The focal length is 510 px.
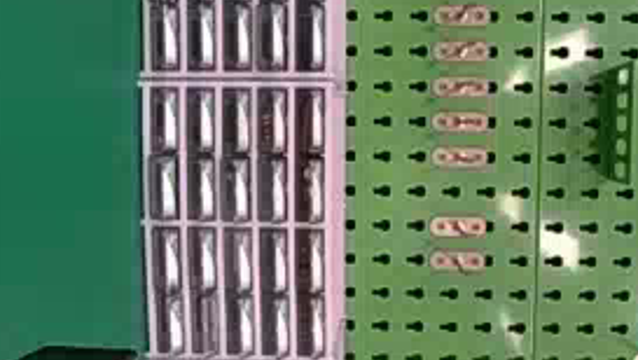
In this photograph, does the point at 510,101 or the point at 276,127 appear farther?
the point at 510,101

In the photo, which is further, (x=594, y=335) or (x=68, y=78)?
(x=594, y=335)

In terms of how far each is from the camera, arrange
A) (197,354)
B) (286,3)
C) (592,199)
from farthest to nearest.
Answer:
(592,199) → (197,354) → (286,3)

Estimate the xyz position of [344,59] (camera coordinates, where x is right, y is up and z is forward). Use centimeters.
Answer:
(3.7, 16.9, 70.4)

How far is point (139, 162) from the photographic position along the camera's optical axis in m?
0.610

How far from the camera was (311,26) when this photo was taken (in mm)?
566

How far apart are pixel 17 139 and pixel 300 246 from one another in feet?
0.960

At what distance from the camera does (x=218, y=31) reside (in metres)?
0.584

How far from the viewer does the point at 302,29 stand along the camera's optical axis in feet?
1.873

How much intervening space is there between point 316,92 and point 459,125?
237 millimetres

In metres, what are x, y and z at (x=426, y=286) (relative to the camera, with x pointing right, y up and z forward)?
(0.157, -0.154, 0.724)

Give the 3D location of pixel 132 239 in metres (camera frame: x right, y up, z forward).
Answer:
(-0.208, -0.067, 0.605)

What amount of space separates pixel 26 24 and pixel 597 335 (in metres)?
0.784

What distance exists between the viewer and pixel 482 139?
690 mm

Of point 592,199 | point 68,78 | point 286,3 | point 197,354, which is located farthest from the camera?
point 592,199

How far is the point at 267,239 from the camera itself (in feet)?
1.961

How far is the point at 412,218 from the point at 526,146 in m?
0.193

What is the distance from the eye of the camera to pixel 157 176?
603mm

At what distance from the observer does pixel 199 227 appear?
1.988 ft

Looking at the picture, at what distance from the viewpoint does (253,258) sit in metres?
0.603

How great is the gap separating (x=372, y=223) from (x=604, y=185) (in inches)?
13.15

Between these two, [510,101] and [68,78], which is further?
[510,101]

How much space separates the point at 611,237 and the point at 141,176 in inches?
24.69
